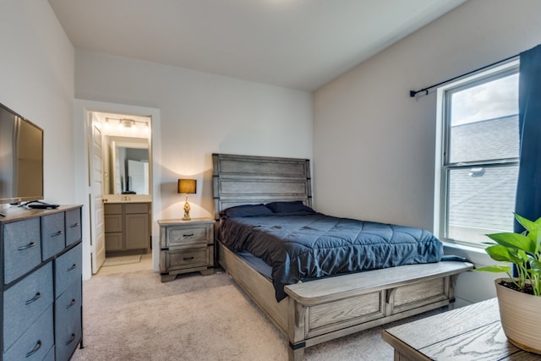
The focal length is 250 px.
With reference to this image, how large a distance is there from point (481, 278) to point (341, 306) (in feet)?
4.62

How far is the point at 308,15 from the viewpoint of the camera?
2.49 metres

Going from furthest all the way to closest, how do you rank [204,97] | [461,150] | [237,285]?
[204,97], [237,285], [461,150]

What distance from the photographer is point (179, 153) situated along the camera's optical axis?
3.55 metres

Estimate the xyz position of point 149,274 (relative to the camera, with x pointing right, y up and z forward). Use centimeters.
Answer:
(-159, -123, 328)

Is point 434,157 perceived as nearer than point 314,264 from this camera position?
No

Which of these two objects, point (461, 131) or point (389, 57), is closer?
point (461, 131)

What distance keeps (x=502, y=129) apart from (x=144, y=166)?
195 inches

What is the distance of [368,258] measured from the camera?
6.42 feet

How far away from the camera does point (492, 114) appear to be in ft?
7.22

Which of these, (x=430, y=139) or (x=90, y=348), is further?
(x=430, y=139)

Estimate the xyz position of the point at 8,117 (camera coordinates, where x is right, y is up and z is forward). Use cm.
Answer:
(-139, 34, 133)

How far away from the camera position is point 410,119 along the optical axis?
280 centimetres

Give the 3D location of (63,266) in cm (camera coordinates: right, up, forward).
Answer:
(-124, -52, 150)

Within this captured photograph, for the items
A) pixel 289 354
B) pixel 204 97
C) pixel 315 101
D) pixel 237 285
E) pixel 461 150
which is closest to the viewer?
pixel 289 354

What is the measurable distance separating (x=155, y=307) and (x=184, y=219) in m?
1.16

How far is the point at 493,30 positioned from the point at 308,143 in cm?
271

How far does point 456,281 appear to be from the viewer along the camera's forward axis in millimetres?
2254

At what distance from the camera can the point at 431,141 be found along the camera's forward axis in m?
2.58

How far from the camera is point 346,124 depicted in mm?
3730

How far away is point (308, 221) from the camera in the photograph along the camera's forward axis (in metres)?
2.98

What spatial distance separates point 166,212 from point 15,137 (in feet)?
7.15

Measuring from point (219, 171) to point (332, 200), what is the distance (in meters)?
1.83
